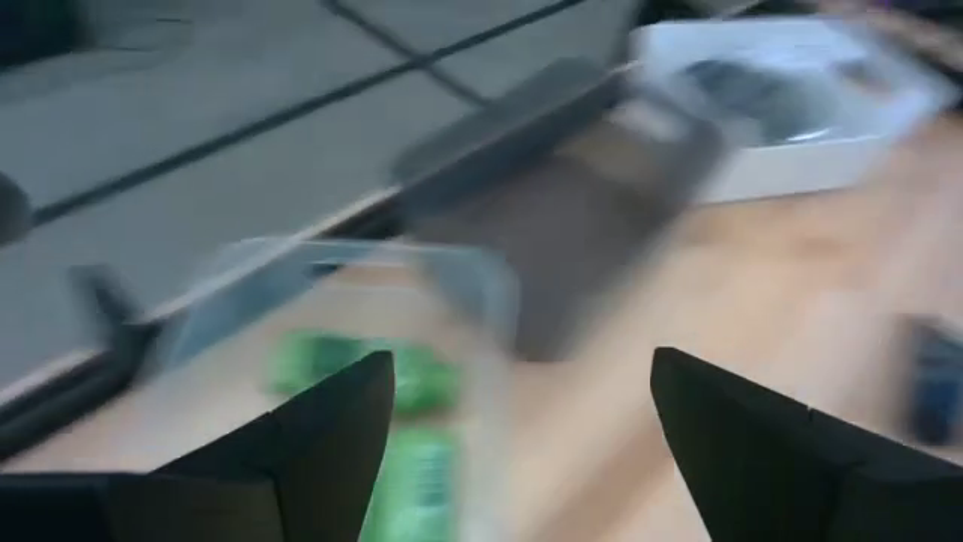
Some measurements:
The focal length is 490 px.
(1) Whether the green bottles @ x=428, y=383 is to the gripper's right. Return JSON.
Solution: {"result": false}
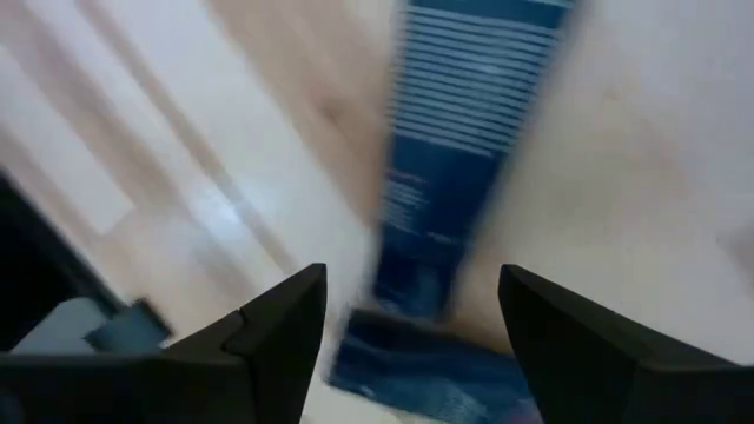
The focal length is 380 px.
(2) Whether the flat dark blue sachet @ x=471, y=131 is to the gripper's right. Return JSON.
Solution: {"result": true}
